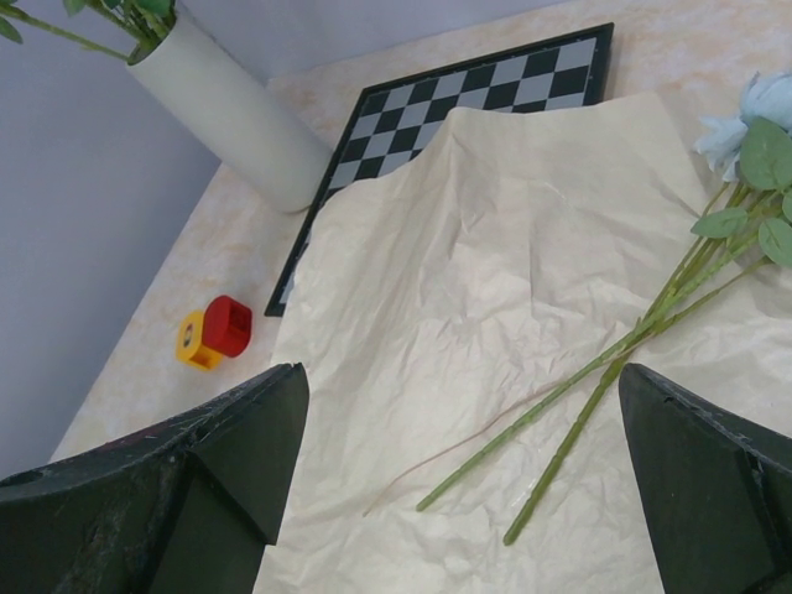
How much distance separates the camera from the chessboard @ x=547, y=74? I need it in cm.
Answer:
about 51.4 cm
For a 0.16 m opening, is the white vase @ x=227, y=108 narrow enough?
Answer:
yes
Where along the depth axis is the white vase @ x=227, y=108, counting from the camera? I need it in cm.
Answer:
about 52.8 cm
